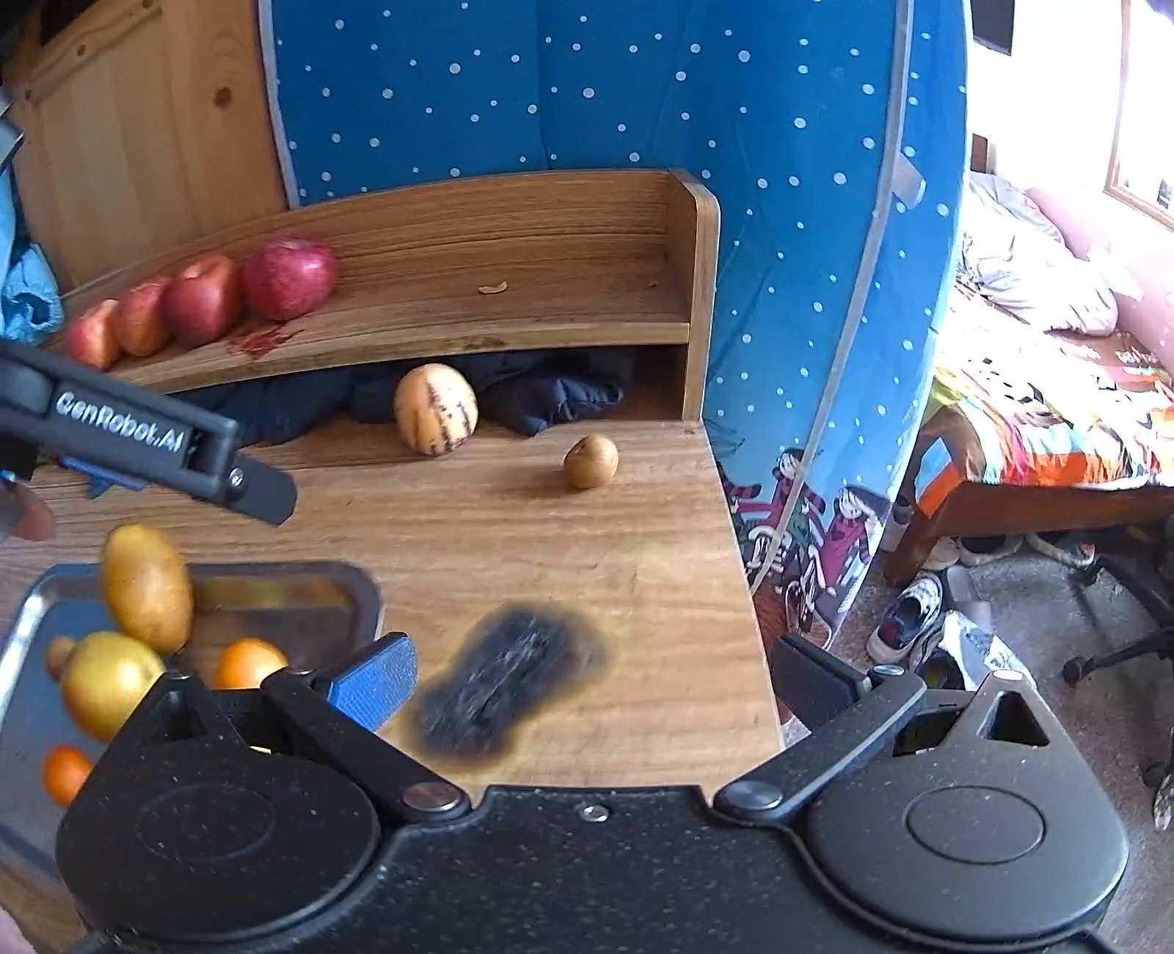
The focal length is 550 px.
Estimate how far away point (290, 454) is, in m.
0.329
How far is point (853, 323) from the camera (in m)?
0.339
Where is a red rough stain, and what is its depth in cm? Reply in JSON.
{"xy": [258, 343], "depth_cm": 31.1}
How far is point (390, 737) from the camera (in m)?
0.195
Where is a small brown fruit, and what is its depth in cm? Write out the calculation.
Location: (588, 465)
Edges: (563, 461), (618, 461)
Size in pixels = 618 - 563 = 55 px
Actual size: about 2.8 cm
Depth = focal length * actual size / size in pixels = 550 * 2.8 / 55 = 28.0 cm
